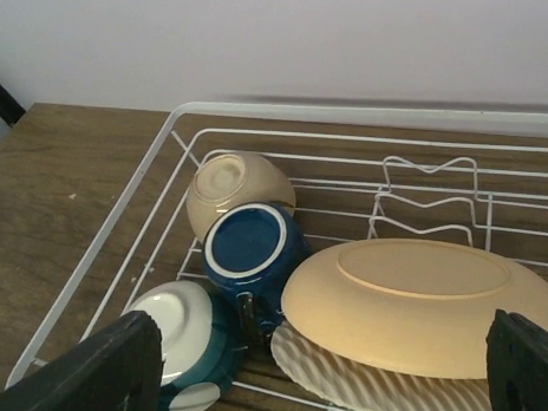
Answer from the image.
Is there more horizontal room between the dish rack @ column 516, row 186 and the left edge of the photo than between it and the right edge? yes
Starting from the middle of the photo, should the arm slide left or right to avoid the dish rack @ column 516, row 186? left
